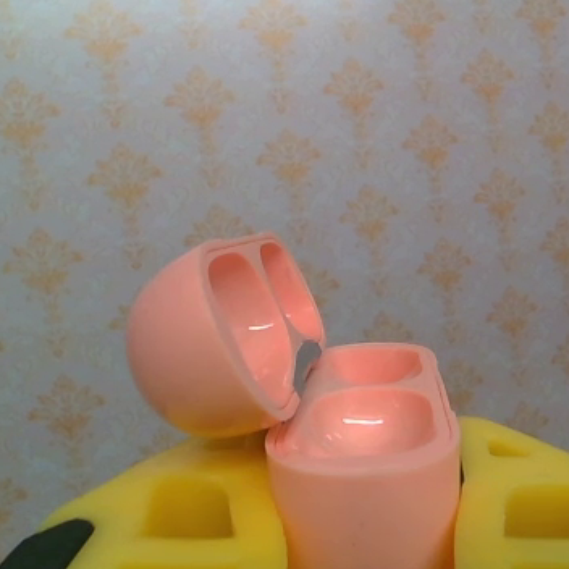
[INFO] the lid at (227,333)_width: 2.3 cm
